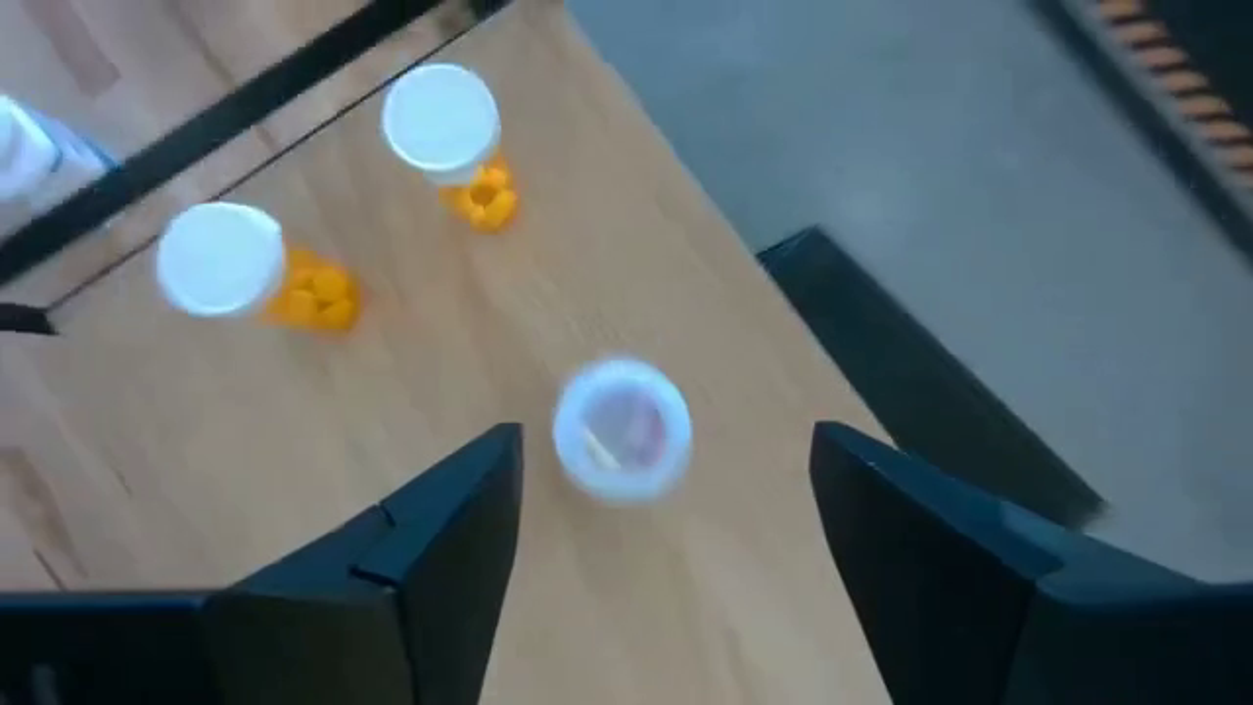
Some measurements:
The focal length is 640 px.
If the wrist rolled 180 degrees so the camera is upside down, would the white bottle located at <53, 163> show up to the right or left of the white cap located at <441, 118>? right
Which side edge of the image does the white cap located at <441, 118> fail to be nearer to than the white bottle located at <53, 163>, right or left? left
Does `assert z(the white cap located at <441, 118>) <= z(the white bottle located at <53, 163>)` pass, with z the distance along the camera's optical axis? yes
